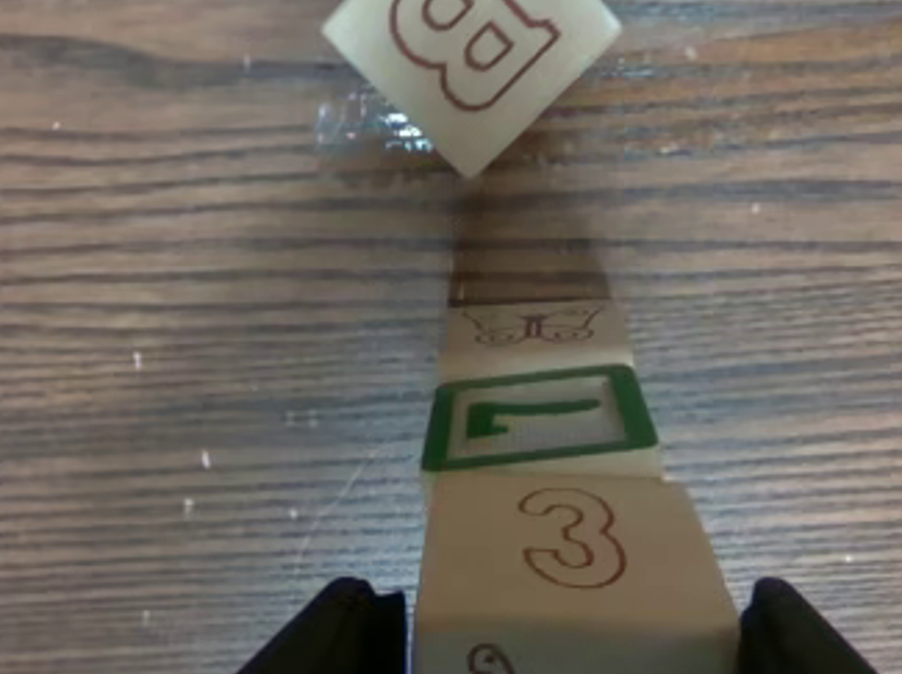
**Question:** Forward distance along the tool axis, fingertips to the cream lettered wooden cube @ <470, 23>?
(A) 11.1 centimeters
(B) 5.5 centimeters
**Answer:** B

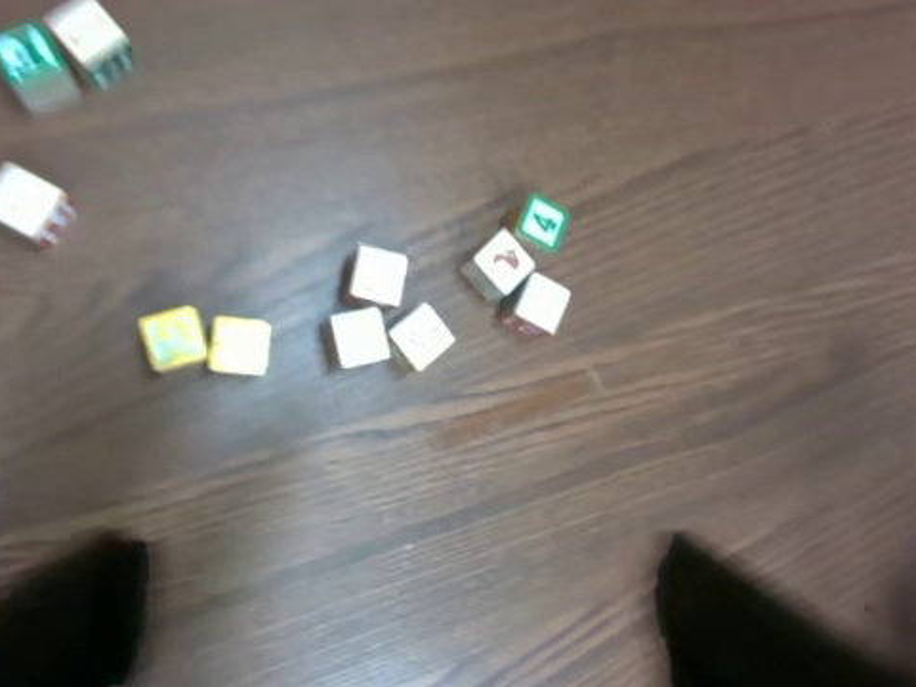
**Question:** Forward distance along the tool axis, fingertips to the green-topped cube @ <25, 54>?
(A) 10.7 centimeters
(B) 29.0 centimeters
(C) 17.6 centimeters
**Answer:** B

